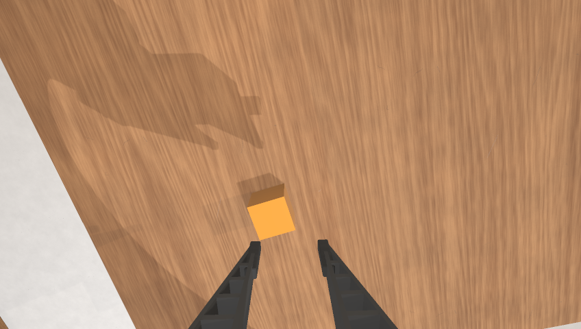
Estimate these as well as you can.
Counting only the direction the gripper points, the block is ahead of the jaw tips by 8 cm.
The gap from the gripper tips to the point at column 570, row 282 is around 39 cm.
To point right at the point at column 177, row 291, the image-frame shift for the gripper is down.
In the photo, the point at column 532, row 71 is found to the right of the gripper.
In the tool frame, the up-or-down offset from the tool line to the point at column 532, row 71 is 11 cm up.
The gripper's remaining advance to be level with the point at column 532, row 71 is 12 cm.
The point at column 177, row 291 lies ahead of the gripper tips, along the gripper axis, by 11 cm.
